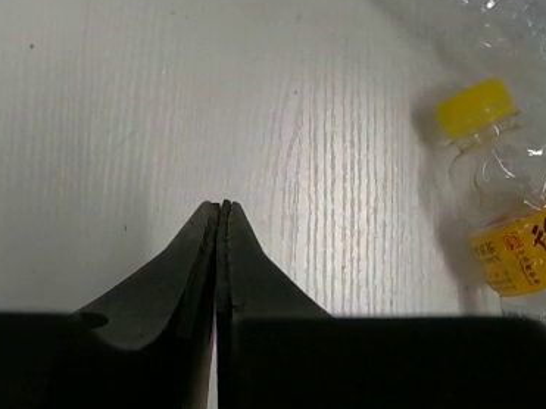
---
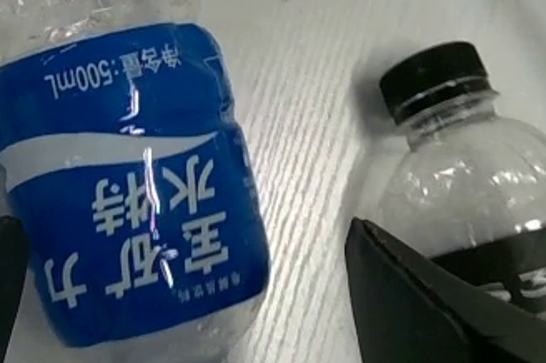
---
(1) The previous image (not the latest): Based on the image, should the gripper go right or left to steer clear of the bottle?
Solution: left
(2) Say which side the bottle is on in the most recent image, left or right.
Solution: left
